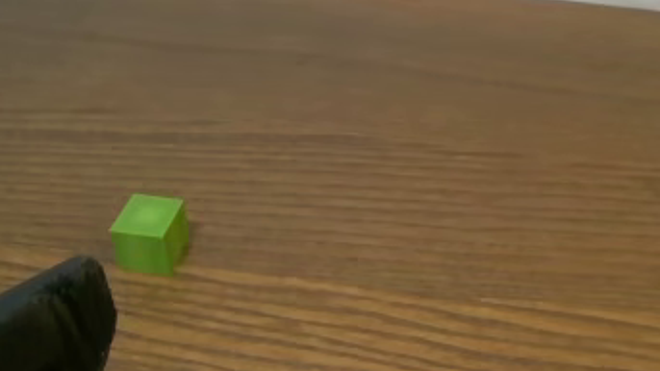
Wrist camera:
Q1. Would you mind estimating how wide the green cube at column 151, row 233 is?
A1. Approximately 1.3in.

